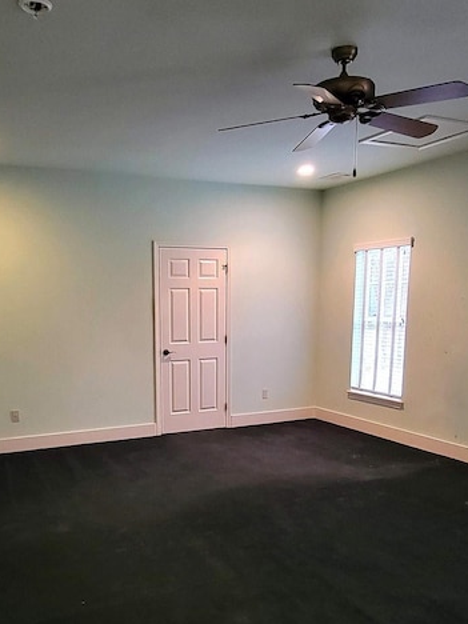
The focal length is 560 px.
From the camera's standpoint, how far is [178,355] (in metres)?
6.27

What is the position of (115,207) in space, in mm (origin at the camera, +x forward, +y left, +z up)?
(5959, 1237, 1032)

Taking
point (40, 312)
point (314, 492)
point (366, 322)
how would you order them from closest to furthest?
point (314, 492) → point (40, 312) → point (366, 322)

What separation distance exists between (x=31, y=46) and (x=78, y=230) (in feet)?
9.44

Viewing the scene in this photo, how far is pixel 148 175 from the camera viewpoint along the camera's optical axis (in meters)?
6.08

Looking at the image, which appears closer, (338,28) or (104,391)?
(338,28)

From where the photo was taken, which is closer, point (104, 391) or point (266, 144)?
point (266, 144)

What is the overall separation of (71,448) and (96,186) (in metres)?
2.68

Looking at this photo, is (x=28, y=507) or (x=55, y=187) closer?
(x=28, y=507)

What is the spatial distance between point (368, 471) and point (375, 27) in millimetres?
3424

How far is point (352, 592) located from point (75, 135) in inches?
149

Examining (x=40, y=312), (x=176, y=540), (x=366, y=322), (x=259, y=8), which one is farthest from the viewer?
(x=366, y=322)

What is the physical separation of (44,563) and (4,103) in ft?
9.50

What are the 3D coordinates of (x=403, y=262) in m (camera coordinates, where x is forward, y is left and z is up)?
(6.14, -1.72, 0.46)

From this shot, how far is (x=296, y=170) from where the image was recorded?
596cm

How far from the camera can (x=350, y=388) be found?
22.1ft

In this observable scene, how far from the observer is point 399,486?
15.1ft

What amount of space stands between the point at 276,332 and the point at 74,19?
466cm

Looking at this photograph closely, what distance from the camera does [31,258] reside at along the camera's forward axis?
5542mm

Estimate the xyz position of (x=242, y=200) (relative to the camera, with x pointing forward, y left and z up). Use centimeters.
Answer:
(670, -6, 120)

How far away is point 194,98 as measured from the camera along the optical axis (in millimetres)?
3819

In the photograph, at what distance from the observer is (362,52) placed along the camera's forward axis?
3295mm

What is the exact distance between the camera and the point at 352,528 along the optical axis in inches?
145
